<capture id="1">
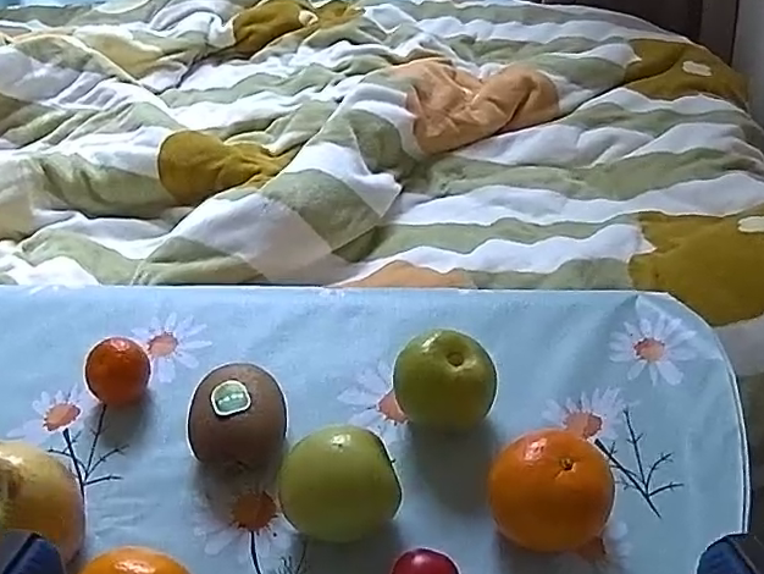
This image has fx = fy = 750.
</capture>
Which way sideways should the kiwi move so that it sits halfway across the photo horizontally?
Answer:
right
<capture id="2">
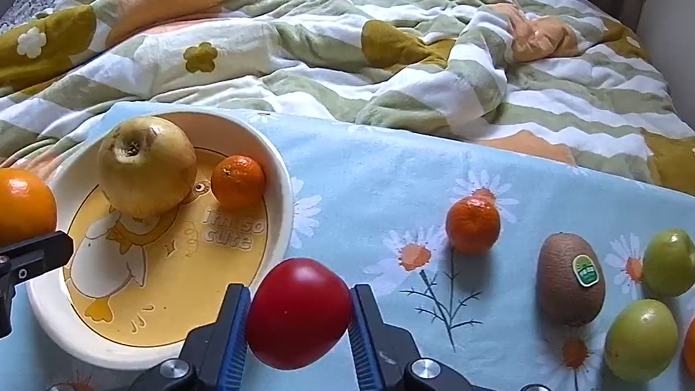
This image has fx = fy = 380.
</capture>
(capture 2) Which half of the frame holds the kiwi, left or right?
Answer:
right
